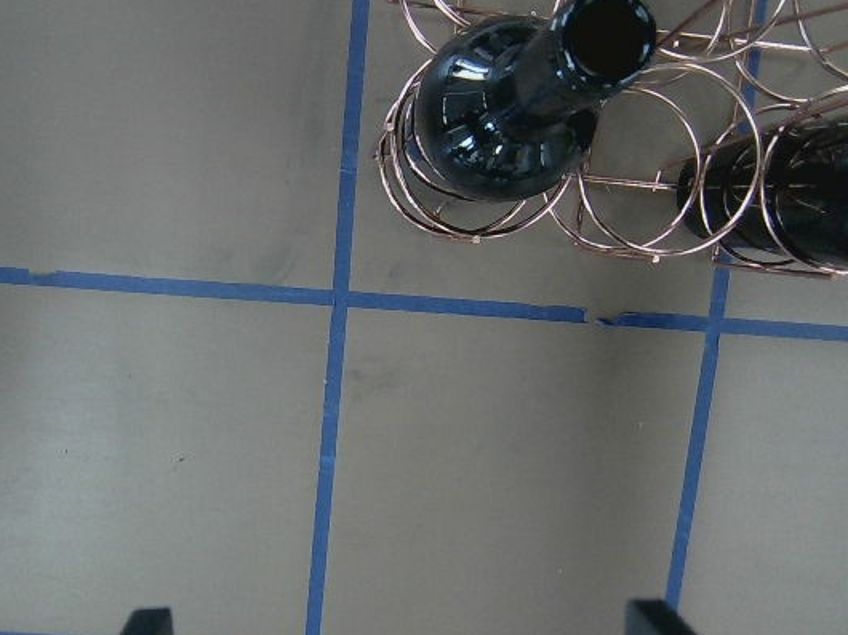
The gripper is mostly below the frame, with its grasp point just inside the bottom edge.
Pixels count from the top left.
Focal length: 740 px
What side-to-side motion aligns the claw with the bottle @ column 512, row 95?
(A) left 1.8 inches
(B) right 1.8 inches
Answer:
(B) right 1.8 inches
How much does the wrist need to advance for the fingertips to be even with the bottle @ column 512, row 95?
(A) 3.9 inches
(B) 5.9 inches
Answer:
(A) 3.9 inches
